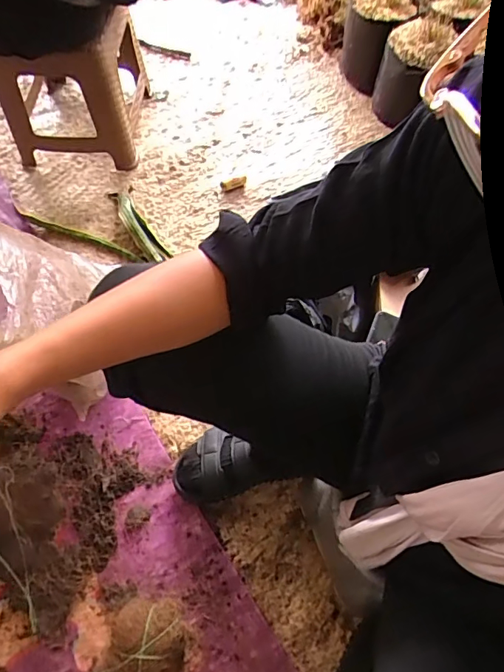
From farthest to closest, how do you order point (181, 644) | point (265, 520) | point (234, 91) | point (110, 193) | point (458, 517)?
1. point (234, 91)
2. point (110, 193)
3. point (265, 520)
4. point (181, 644)
5. point (458, 517)

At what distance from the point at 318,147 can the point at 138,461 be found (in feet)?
2.50

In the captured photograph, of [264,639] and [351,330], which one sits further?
[351,330]

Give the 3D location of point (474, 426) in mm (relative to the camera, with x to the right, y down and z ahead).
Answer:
(144, 58, 305)

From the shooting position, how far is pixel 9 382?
11.75 inches

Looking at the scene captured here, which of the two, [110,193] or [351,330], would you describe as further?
[110,193]

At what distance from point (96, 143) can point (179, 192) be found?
0.611ft

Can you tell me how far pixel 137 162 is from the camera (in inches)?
39.62

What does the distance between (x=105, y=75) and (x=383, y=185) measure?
79.5cm

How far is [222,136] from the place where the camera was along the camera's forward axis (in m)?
1.05

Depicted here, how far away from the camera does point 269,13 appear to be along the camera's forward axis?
4.019ft

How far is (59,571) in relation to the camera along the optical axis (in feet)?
2.18

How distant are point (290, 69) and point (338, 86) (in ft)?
0.42

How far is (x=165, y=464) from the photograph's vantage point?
0.76 meters

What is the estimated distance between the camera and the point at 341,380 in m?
0.50

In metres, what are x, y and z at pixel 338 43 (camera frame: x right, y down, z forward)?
(0.213, -0.724, 1.169)

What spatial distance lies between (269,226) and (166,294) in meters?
0.09

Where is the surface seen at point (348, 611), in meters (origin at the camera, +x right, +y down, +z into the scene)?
(0.134, 0.384, 0.658)

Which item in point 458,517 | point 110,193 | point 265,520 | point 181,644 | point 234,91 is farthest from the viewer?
point 234,91

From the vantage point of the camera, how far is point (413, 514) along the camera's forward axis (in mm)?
354

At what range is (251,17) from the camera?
1.21 m

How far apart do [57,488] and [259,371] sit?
40.8cm
